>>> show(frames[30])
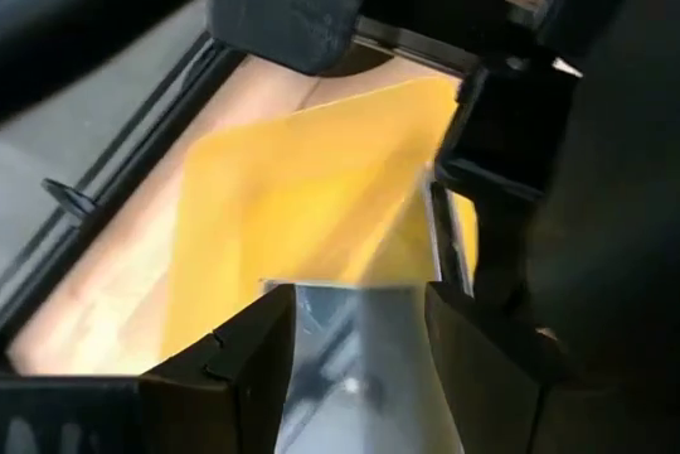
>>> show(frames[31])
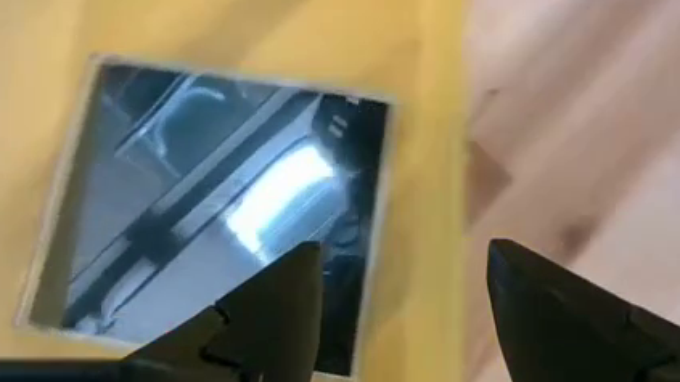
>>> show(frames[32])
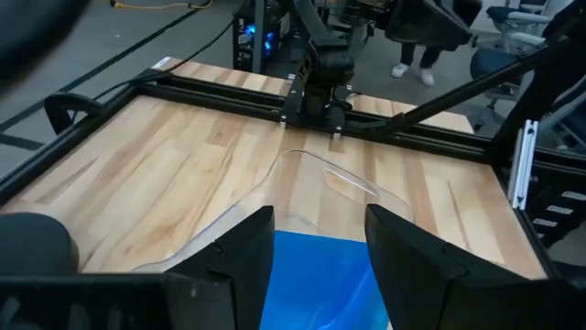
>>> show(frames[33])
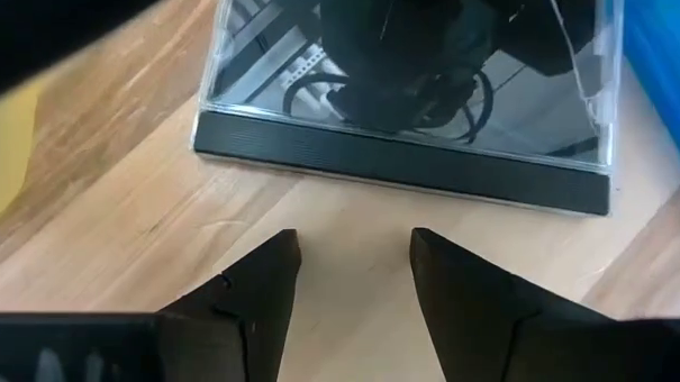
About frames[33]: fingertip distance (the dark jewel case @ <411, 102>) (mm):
49
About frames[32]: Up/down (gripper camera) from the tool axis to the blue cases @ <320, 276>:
down
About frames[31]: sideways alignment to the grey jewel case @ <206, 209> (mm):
left by 80
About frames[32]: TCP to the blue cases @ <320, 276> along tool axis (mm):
123
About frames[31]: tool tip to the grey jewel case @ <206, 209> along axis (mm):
117
